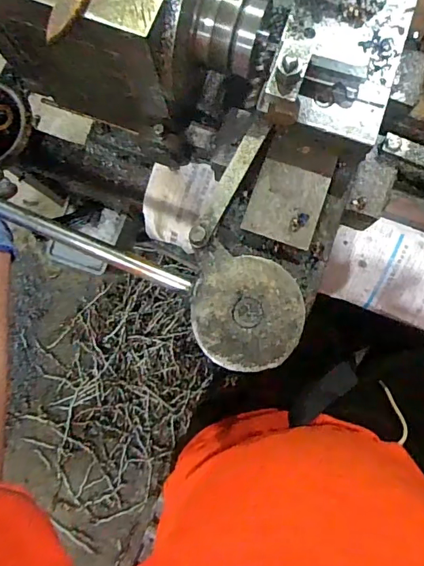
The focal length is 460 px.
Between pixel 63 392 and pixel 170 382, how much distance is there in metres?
0.286

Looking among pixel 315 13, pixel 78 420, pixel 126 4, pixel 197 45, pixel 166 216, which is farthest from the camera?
pixel 78 420

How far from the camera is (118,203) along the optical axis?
0.634 meters

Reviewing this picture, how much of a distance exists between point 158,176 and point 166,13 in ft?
0.895

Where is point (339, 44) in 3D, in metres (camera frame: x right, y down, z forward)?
(0.120, -0.225, 0.396)

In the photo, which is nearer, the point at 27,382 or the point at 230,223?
the point at 230,223

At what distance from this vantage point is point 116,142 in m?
0.593

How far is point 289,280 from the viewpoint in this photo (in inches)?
16.00

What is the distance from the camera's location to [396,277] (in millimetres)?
554

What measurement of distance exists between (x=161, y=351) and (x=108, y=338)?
0.511ft

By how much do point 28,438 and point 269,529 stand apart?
3.706 feet

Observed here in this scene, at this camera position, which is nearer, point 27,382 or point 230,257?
point 230,257

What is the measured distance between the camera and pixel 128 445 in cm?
126.2

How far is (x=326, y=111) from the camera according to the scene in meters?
0.392

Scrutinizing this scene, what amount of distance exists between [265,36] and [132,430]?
109.6 cm

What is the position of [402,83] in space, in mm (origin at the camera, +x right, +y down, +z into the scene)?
(201, -210, 443)

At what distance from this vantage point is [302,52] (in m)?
0.354

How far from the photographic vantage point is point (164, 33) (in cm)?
32.0

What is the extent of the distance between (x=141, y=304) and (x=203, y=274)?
0.852m

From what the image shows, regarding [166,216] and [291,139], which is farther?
[166,216]

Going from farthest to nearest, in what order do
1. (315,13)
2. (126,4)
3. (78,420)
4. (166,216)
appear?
(78,420) > (166,216) > (315,13) > (126,4)

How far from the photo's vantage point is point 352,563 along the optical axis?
263 millimetres

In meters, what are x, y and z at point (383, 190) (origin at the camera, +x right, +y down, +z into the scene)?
(0.175, -0.095, 0.443)
